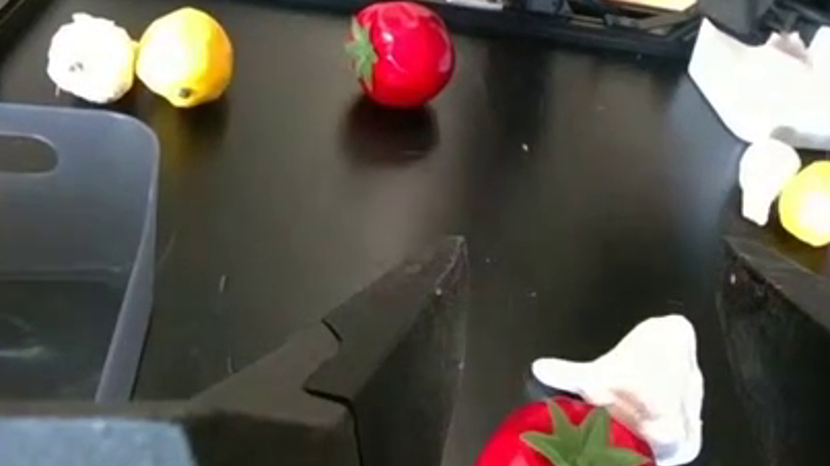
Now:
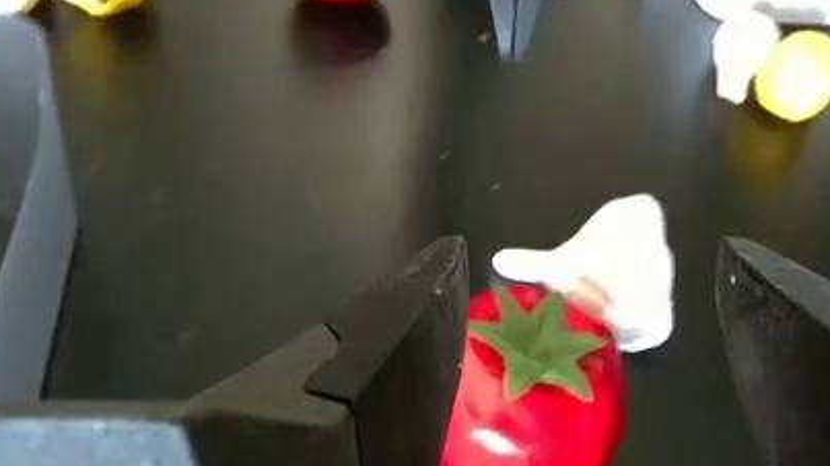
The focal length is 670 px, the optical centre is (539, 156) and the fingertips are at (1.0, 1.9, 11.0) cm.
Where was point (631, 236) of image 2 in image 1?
[664, 353]
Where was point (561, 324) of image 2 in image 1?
[605, 439]
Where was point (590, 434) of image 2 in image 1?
out of view
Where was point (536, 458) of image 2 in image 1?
out of view
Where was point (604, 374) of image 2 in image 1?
out of view
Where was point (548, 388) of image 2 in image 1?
out of view
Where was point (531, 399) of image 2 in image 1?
out of view
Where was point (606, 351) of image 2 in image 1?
out of view
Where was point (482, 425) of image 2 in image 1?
out of view
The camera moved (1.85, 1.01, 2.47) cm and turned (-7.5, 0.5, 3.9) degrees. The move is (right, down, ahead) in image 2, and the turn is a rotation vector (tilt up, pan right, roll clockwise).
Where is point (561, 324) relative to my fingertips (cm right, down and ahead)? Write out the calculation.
In image 1: (605, 439)
Lens distortion: small
Corrected for the turn = (605, 439) rotated by (7.5, -0.5, -3.9) degrees = (612, 336)
Shift in x = 612 - 561 = 51 px
Pixels from centre = 612 - 539 = 73 px
Depth = (focal length * move right - pixels from centre * move ahead) / shift = (670 * 1.85 - 73 * 2.47) / 51 = (1239.5 - 180.31) / 51 = 1059.19 / 51 = 20.8 cm
Right of the camera = (x - centre x) * depth / focal length = (561 - 539) * 20.8 / 670 = 0.7 cm
Down from the camera = (y - centre y) * depth / focal length = (324 - 156) * 20.8 / 670 = 5.2 cm
Offset = (right, down, depth) - fingertips = (0.7, 5.2, 20.8) - (1.0, 1.9, 11.0) = (-0.3, 3.3, 9.8) cm
Between the fingers? no
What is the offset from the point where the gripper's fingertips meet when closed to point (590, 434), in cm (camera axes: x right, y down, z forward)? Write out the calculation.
In image 1: out of view, so can't triangulate
Depth: about 18.9 cm
Right of the camera = (x - centre x) * depth / focal length = (590 - 539) * 18.9 / 670 = 1.4 cm
Down from the camera = (y - centre y) * depth / focal length = (434 - 156) * 18.9 / 670 = 7.8 cm
Offset = (right, down, depth) - fingertips = (1.4, 7.8, 18.9) - (1.0, 1.9, 11.0) = (0.4, 5.9, 7.9) cm
Between the fingers? no
